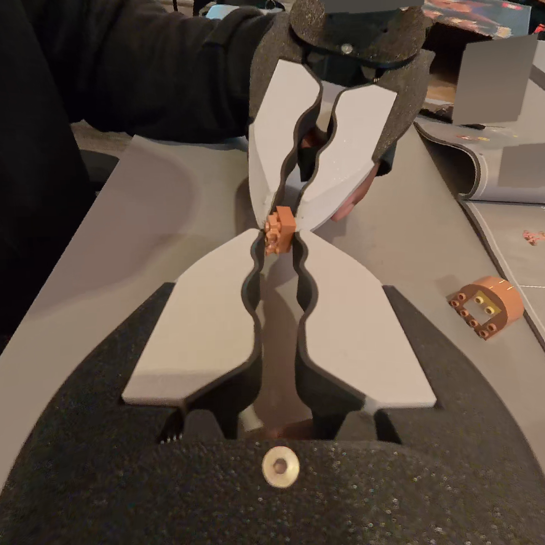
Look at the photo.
Query: In terms of depth, which comes first from the camera: the surface at (x=126, y=287) or the surface at (x=151, y=83)?
Result: The surface at (x=126, y=287) sits closer.
Query: how far away is the surface at (x=153, y=165) from the camera in this shot
Result: Roughly 0.278 m from the viewpoint.
Query: Relative to the camera, is the surface at (x=243, y=117) nearer than the surface at (x=85, y=473)?
Result: Nope.
Query: Need depth of the surface at (x=533, y=341) from the camera.
Result: Depth: 0.198 m.
Query: The surface at (x=178, y=270) — depth?
Result: It's 0.212 m away.
